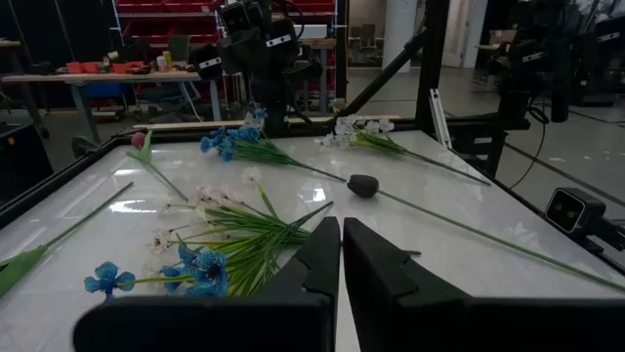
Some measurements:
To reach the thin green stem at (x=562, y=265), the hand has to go right.
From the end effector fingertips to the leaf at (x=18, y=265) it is 41 cm.
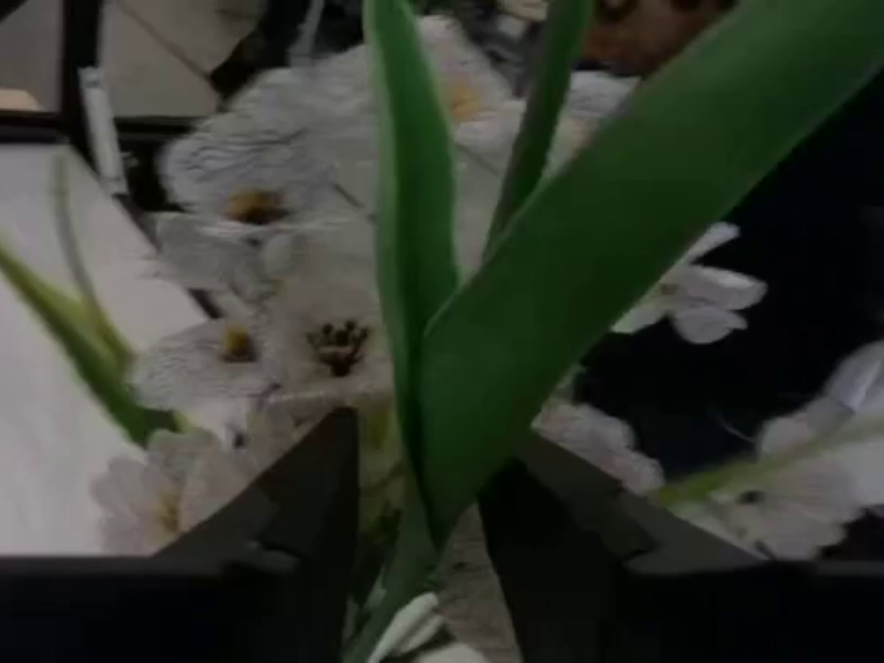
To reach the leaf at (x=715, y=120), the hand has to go right.
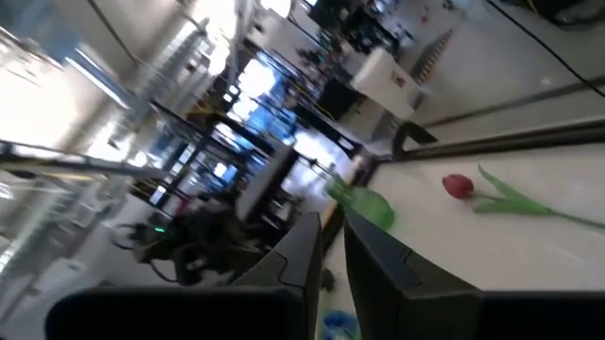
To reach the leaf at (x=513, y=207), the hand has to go right.
